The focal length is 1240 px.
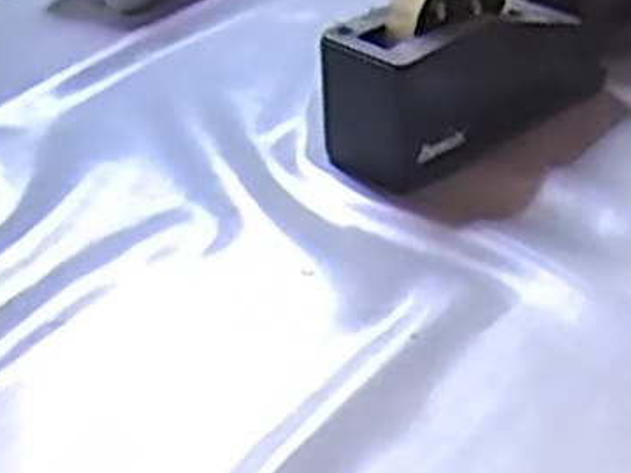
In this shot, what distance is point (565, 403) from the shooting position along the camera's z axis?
0.61 metres

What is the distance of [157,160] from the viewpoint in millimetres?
802

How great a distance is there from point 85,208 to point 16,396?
17.5 centimetres

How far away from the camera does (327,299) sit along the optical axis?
704 mm

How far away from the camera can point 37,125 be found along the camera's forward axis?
862 mm

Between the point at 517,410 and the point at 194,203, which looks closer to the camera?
the point at 517,410

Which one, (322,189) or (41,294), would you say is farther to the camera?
(322,189)

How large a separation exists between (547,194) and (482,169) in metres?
0.04

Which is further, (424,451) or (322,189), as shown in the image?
(322,189)

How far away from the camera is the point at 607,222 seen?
2.444 ft

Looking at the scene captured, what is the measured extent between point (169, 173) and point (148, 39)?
224 mm

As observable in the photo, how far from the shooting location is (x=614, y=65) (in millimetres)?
866

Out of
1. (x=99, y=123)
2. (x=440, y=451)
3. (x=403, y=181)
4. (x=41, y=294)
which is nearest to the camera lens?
(x=440, y=451)

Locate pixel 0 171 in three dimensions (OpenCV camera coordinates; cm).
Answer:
(-21.1, -4.4, 82.4)

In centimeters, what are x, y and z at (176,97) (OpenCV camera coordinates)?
(-9.9, -9.9, 88.0)

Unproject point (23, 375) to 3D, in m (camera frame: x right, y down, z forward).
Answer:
(-0.153, 0.073, 0.645)

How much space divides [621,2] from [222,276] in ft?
1.17

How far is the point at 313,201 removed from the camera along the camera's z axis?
0.78 meters

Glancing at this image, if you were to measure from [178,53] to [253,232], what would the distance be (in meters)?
0.25

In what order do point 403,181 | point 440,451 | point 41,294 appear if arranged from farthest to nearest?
1. point 403,181
2. point 41,294
3. point 440,451

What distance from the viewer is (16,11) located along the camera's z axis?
1067 mm

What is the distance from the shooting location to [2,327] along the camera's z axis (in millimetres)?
683

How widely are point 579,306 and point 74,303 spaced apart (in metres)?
0.28
